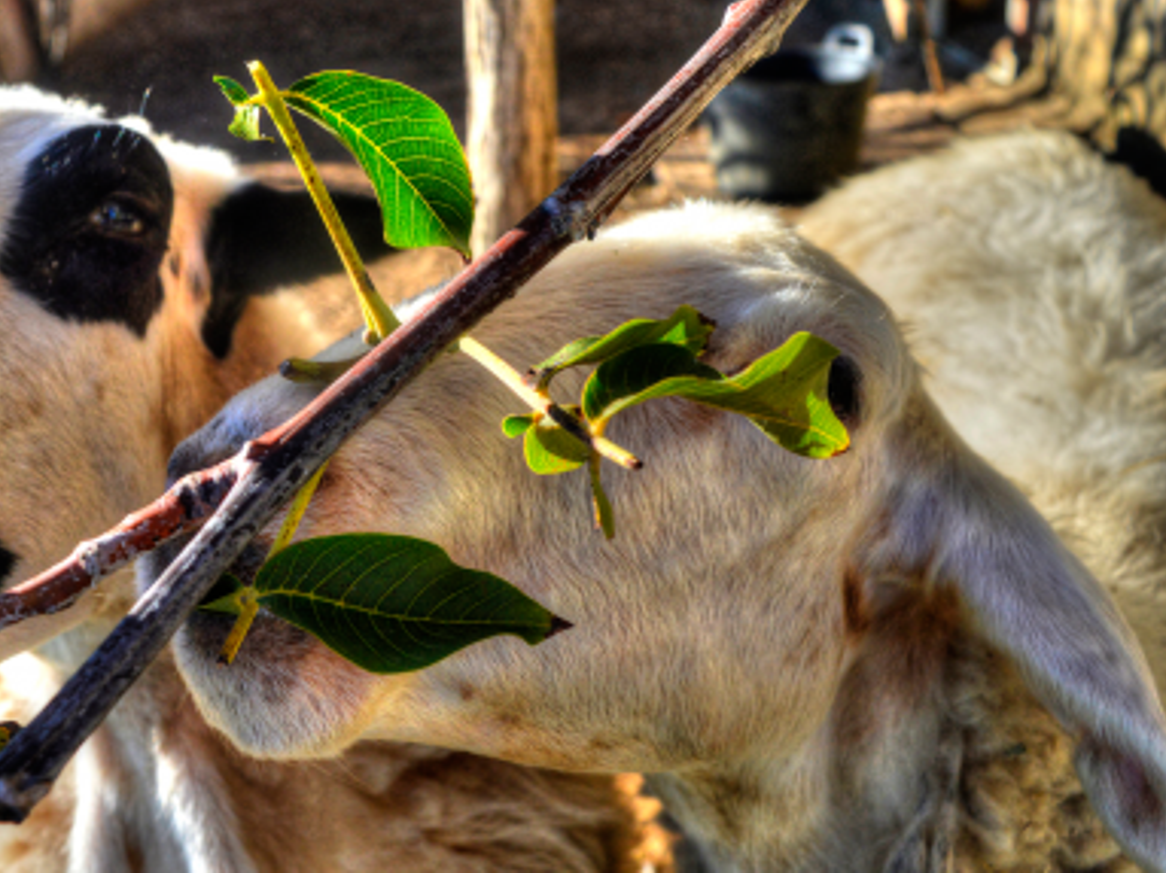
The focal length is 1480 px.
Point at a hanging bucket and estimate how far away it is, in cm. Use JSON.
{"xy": [793, 120], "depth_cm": 204.6}
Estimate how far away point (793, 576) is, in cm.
71.6
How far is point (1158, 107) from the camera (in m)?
1.868
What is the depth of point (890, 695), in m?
0.775
